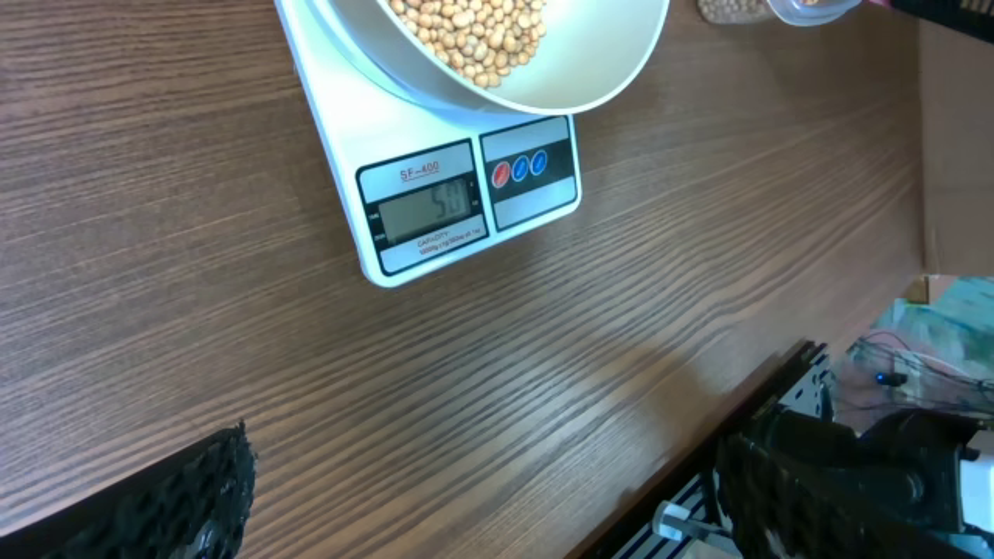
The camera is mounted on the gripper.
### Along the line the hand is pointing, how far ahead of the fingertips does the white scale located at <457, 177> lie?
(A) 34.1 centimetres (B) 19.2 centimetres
B

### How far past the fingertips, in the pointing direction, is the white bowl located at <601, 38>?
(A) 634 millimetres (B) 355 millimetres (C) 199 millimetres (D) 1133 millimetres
C

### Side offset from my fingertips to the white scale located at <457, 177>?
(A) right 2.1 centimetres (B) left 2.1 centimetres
B

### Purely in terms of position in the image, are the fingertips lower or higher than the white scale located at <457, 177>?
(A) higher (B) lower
B

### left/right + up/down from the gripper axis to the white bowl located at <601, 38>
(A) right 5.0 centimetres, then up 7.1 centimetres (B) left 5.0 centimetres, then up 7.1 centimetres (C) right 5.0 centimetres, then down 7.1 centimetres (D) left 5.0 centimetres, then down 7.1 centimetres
A

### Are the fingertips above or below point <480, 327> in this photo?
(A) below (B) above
A

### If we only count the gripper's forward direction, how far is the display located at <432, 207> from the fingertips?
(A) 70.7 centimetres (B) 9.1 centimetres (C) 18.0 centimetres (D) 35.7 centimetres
C

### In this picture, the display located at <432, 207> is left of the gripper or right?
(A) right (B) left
B

